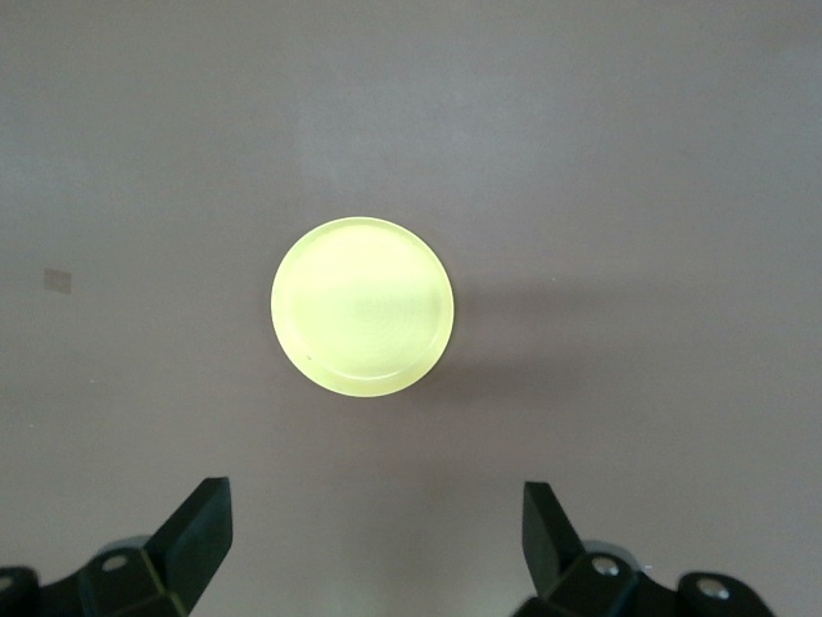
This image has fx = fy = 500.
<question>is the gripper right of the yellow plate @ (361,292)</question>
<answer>Yes.</answer>
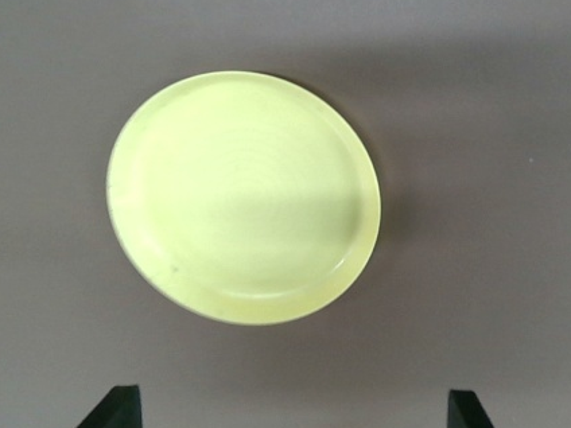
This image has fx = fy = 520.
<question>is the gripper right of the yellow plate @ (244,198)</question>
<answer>Yes.</answer>
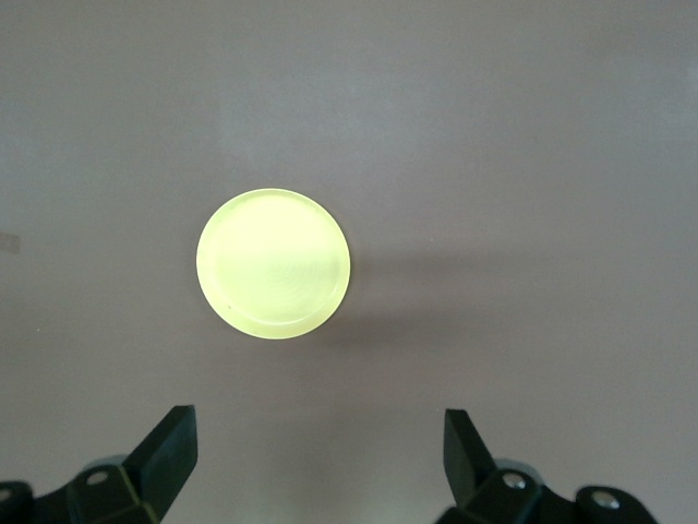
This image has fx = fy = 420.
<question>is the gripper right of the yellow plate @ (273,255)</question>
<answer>Yes.</answer>
